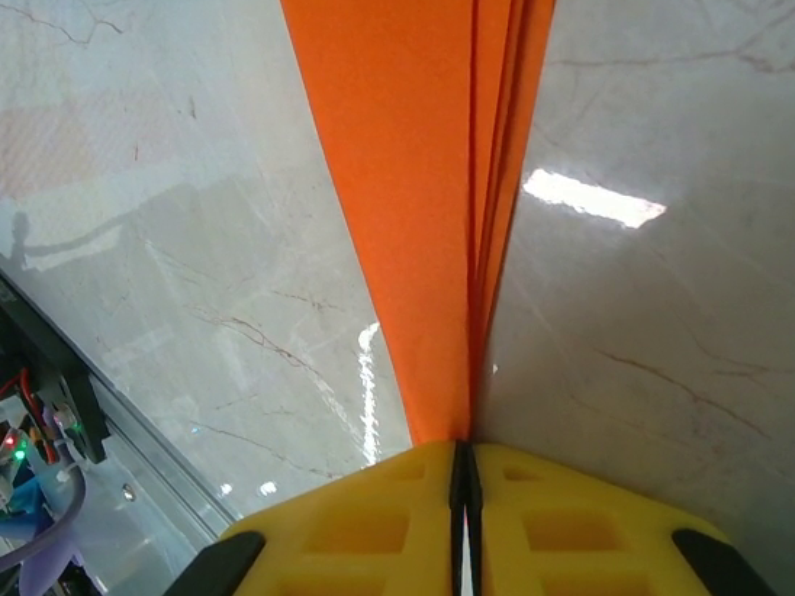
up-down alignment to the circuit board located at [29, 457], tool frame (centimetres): 20 down
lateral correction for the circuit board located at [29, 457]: left
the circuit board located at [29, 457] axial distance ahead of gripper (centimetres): 20
